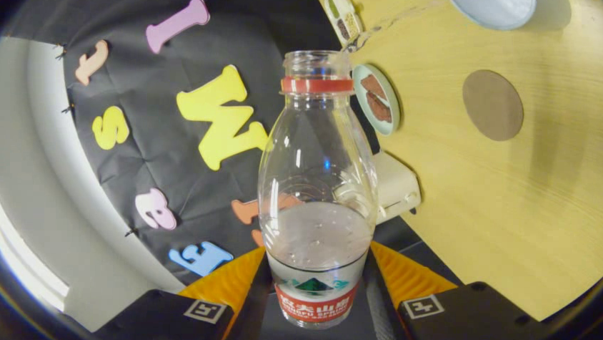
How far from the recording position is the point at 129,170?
889 mm

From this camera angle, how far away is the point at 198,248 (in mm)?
1002

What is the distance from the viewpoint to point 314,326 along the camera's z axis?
12.8 cm

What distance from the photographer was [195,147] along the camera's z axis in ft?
2.686

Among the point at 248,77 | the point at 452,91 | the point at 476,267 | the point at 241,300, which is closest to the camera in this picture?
the point at 241,300

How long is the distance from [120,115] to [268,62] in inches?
28.58

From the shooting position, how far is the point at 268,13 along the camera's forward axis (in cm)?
61.8

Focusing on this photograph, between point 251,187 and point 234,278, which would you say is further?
point 251,187

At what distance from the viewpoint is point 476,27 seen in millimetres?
171

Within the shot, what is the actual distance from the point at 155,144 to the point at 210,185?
0.310 meters

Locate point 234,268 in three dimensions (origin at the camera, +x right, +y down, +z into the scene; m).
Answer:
(-0.036, 0.061, 0.111)

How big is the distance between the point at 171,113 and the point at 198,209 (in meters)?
0.458

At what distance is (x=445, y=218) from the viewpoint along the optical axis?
53.0 cm

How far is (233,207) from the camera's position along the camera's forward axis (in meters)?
0.883

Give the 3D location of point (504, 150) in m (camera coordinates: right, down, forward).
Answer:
(0.296, -0.025, 0.245)

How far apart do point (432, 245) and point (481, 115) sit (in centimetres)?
61.8

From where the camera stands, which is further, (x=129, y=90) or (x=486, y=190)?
(x=129, y=90)

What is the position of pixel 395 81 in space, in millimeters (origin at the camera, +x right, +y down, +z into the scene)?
(202, -217, 442)

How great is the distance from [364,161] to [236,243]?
3.218 feet

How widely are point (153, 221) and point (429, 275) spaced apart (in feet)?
4.034

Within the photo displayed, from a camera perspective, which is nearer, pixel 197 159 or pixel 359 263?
pixel 359 263

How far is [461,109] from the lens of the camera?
0.988ft

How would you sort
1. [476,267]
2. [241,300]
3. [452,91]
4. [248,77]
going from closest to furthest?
[241,300], [452,91], [476,267], [248,77]
